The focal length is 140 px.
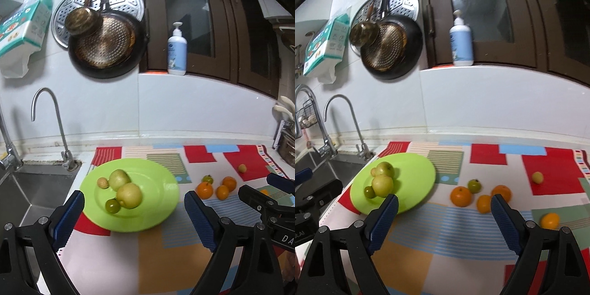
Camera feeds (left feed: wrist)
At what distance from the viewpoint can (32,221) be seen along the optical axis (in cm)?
36.6

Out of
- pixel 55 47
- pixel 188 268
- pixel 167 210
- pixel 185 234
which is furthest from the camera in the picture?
pixel 55 47

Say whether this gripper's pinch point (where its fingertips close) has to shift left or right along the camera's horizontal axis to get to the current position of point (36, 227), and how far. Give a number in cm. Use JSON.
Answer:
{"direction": "left", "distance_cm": 5.1}

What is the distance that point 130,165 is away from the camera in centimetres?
37.4

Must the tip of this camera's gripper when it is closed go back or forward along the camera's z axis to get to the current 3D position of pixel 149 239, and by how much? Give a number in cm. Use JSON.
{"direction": "forward", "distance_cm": 7.7}

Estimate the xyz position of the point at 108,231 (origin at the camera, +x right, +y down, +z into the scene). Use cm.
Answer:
(-6.8, 15.4, 21.3)

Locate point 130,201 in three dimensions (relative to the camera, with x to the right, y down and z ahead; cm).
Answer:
(-3.1, 9.9, 24.3)

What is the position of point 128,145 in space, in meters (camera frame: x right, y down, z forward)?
(-0.065, -0.008, 0.470)

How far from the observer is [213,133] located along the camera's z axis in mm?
491

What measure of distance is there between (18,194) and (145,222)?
55.2 centimetres

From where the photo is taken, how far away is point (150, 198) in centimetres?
28.6

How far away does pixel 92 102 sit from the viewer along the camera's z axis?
1.322ft

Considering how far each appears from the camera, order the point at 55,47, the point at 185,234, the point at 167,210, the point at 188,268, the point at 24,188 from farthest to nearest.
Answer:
the point at 24,188, the point at 55,47, the point at 167,210, the point at 185,234, the point at 188,268

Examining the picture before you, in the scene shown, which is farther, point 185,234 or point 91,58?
point 91,58

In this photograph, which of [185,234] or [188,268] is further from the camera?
[185,234]

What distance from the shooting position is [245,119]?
18.73 inches

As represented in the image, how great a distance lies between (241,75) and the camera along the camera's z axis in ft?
1.454

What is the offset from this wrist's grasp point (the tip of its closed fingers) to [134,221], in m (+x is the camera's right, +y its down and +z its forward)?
(-0.010, 0.093, 0.098)

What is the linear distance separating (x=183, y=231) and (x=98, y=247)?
6.12 inches

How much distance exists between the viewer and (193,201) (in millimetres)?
96

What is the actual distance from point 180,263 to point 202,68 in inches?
22.69

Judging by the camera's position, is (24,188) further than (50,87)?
Yes

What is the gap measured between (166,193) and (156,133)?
0.237 meters

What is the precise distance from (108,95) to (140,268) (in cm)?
44.1

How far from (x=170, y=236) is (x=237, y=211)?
17.2cm

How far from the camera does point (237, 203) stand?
0.880ft

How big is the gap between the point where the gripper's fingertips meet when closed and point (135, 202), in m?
0.135
